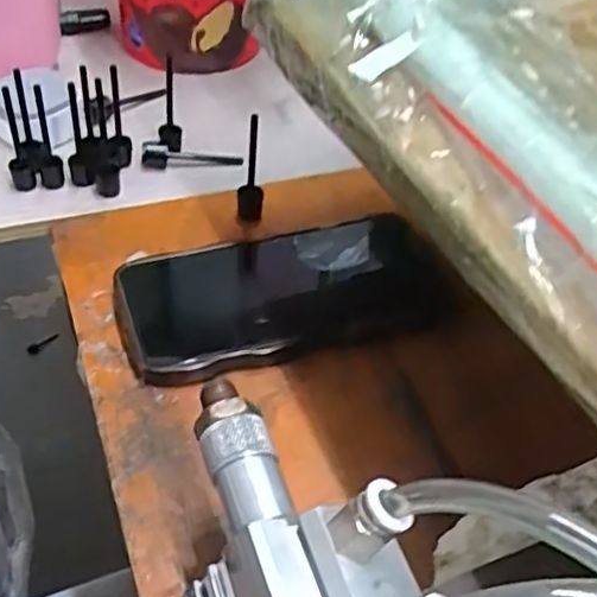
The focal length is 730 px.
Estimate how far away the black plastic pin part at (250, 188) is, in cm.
40.5
